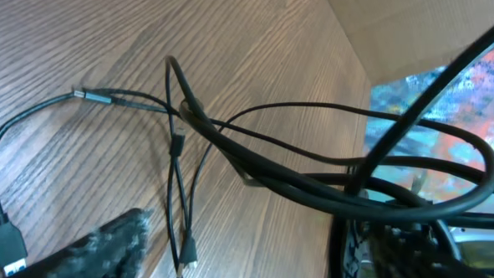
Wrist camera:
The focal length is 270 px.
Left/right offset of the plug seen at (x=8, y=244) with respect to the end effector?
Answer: Left by 7.2 inches
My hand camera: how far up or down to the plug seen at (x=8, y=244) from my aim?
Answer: Down by 3.5 inches
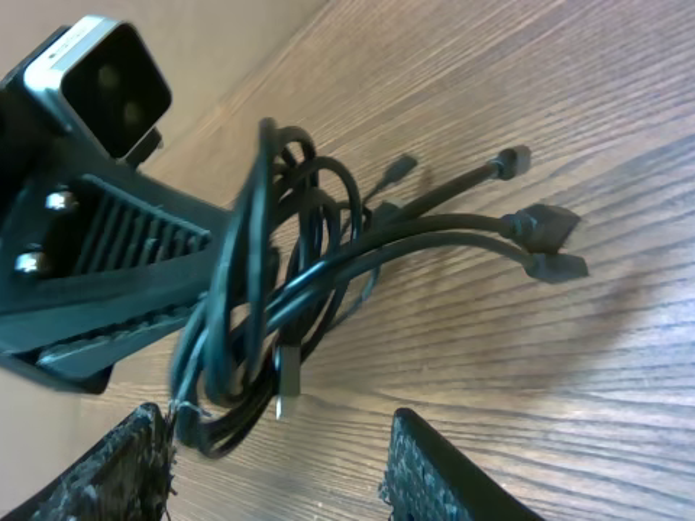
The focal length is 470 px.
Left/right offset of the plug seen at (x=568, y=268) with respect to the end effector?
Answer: Right by 5.6 inches
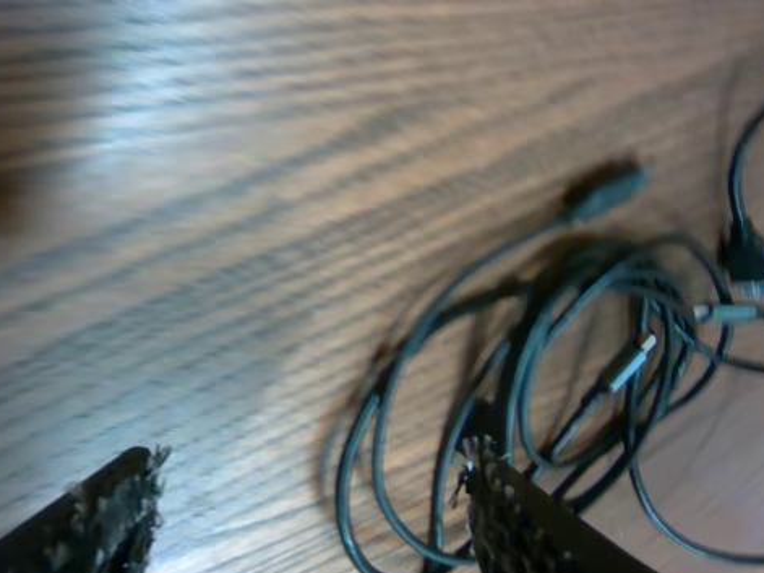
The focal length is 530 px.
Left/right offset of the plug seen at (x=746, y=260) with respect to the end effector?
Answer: Right by 7.9 inches
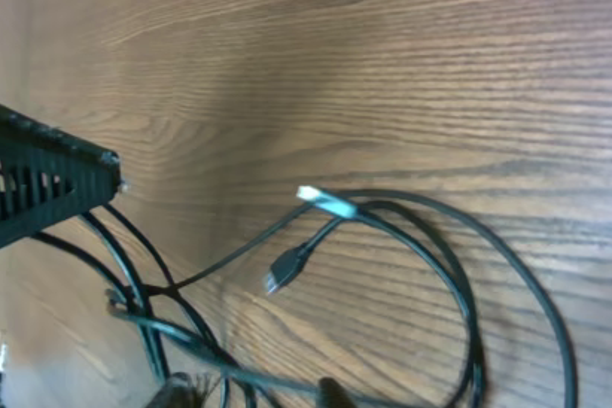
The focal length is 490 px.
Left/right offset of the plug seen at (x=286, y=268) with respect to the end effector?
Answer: Right by 0.5 inches
